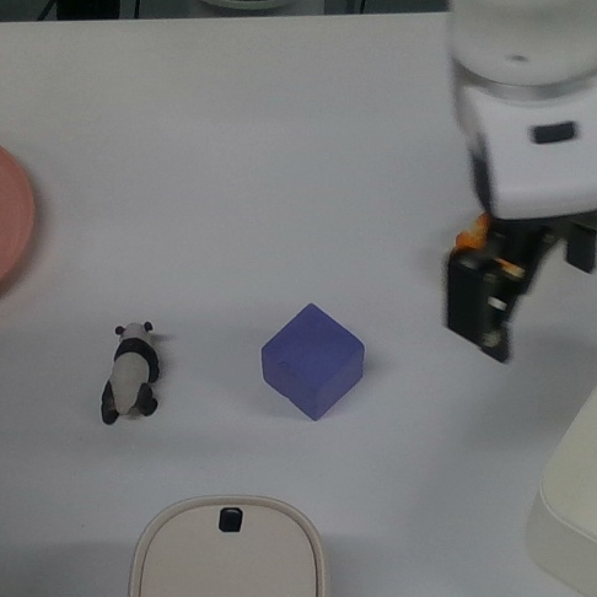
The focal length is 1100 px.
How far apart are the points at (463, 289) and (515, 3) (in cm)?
17.9
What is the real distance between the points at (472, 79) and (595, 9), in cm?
6.6
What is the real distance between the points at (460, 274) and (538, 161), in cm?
11.4
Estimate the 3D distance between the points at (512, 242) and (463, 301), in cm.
4.3
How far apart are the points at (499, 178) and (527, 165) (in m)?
0.01
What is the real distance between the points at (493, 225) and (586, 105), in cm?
11.2
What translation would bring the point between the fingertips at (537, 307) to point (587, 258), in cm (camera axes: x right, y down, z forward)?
3.3, -3.2, -0.1
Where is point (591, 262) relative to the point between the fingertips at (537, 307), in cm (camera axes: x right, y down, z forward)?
3.5, -3.0, 0.0
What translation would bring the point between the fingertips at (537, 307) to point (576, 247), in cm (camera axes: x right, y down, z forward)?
2.5, -3.9, -0.1
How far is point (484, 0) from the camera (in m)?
0.49
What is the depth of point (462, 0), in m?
0.51
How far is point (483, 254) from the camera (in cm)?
61.5
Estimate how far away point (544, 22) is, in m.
0.49
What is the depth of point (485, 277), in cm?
61.0
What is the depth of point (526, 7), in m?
0.48
